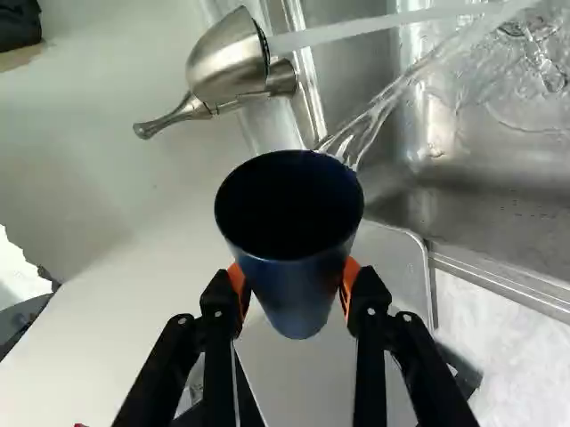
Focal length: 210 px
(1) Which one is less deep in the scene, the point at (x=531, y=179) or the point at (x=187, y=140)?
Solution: The point at (x=531, y=179)
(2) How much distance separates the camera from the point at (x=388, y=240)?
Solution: 14.0 inches
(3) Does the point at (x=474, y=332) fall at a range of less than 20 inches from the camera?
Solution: Yes
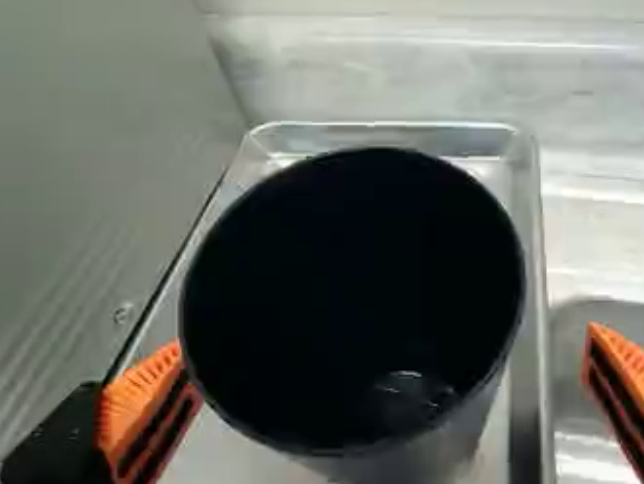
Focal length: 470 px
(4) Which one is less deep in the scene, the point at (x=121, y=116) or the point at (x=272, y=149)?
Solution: The point at (x=121, y=116)
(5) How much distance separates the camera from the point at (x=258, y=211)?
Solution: 5.7 inches
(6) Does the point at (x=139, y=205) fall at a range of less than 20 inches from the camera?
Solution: Yes
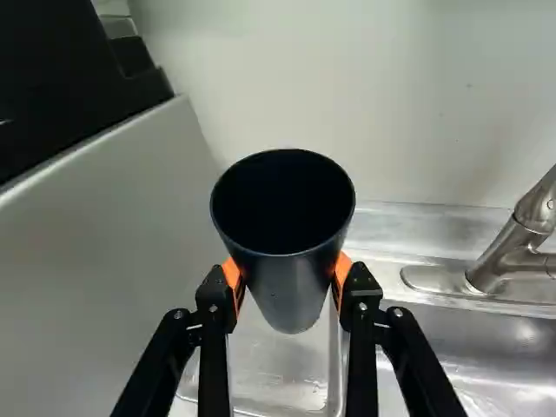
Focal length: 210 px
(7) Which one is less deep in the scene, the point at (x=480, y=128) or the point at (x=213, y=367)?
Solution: The point at (x=213, y=367)
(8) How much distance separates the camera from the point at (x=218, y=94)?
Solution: 13.7 inches
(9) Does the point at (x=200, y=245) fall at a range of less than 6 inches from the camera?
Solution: No
